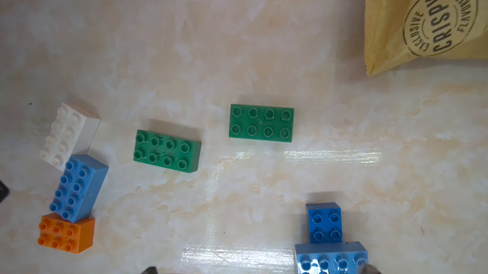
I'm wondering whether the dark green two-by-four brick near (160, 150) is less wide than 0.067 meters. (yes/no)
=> yes
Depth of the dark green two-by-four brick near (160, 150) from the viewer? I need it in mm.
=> 217 millimeters
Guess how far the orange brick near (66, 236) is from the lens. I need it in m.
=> 0.231 meters
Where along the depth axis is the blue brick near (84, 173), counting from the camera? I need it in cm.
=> 22.6 centimeters
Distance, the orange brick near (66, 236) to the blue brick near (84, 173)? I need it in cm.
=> 7.0 centimeters
